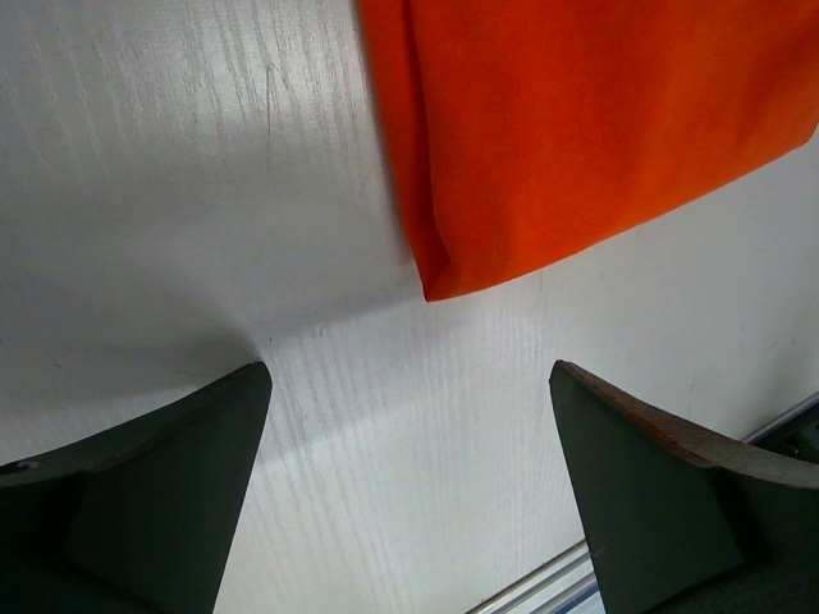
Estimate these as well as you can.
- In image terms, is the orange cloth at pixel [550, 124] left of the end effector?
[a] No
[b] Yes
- [a]
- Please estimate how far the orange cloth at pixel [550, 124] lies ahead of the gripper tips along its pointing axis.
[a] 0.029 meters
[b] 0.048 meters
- [b]
